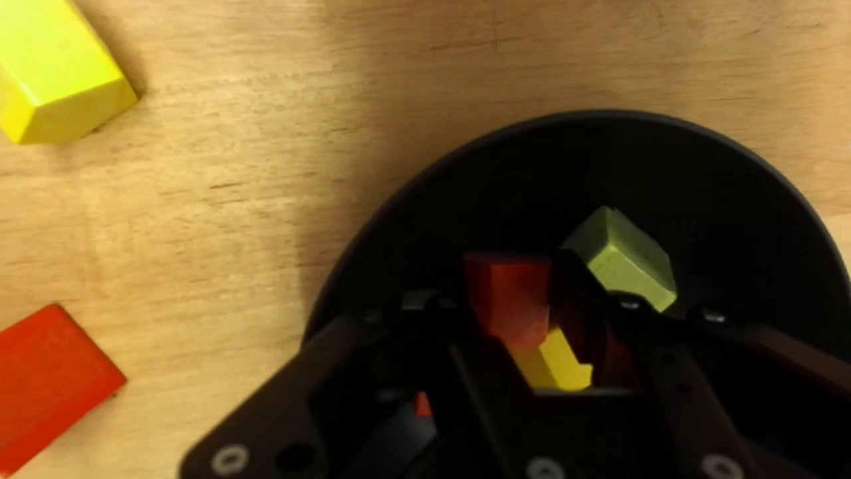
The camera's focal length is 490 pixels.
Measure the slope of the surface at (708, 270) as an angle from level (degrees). 62
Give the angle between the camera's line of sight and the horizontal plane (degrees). 80
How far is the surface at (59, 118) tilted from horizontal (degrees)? 89
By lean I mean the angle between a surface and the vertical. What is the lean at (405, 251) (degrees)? 41
